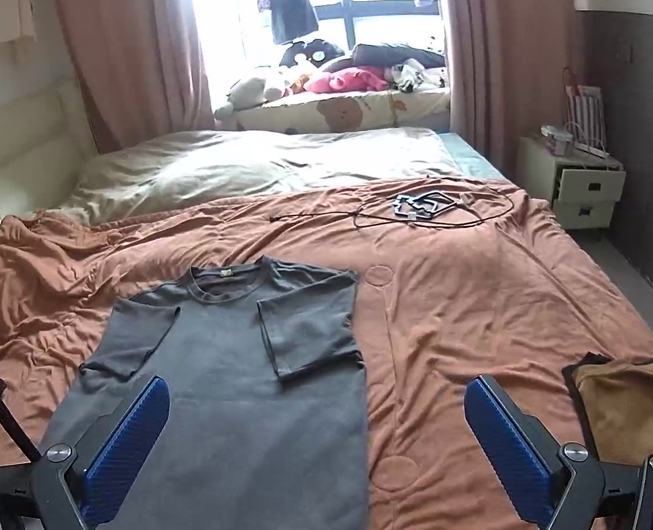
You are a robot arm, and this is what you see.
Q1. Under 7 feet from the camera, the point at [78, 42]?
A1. Yes.

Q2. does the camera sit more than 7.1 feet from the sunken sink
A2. I'd need a view that shows the sunken sink, and this one doesn't.

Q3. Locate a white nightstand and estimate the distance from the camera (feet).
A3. [579, 188], 4.3 feet

